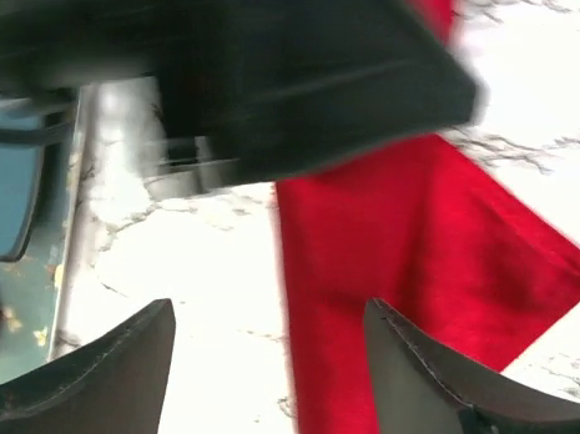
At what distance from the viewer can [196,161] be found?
0.123m

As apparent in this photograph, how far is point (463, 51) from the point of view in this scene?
0.176 m

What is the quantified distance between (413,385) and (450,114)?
9.4 cm

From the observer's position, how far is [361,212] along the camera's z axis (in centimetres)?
20.2

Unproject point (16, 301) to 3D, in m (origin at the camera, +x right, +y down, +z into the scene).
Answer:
(-0.151, 0.046, 0.265)

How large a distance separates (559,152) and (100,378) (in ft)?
0.544

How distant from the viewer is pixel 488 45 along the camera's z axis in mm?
173

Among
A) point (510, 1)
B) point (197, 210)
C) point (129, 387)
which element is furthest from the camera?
point (197, 210)

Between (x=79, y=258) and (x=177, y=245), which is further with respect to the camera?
(x=79, y=258)

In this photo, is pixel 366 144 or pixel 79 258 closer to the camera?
pixel 366 144

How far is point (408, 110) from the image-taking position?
14.8 cm

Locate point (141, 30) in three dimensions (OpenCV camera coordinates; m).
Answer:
(-0.031, -0.038, 0.103)

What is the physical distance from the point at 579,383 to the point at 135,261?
0.206 metres

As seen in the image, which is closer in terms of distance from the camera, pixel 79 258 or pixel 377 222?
pixel 377 222

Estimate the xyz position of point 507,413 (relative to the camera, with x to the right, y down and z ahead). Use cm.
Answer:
(2.9, 2.6, 6.3)

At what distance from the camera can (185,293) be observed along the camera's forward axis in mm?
240

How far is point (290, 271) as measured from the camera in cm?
21.8

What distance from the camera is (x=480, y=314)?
19.8 cm

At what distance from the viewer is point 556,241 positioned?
18.3cm

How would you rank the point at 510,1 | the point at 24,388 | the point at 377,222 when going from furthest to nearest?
the point at 377,222
the point at 510,1
the point at 24,388

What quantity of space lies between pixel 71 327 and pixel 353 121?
20.9 centimetres

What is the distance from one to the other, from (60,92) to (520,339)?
7.33 inches

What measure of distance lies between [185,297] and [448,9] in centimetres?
16.9
